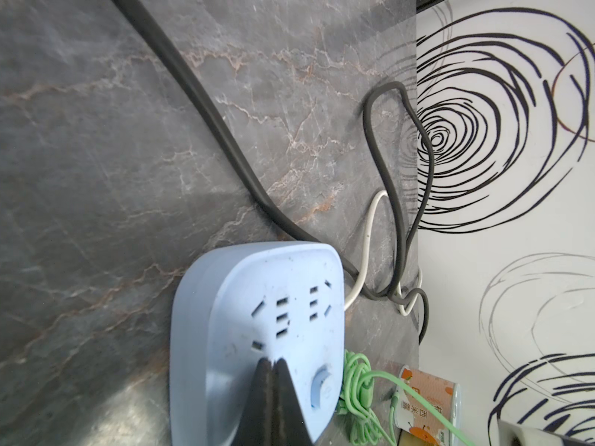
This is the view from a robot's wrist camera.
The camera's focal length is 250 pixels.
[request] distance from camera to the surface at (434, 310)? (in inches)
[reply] Roughly 19 in.
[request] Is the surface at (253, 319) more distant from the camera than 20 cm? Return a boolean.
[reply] False
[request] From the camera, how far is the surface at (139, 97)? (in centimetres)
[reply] Roughly 9 cm.
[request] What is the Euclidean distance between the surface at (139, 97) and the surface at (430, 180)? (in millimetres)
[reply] Roughly 388 mm.
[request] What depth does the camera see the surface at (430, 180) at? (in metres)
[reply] Roughly 0.38 m.
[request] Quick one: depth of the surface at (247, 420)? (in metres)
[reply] Roughly 0.06 m.
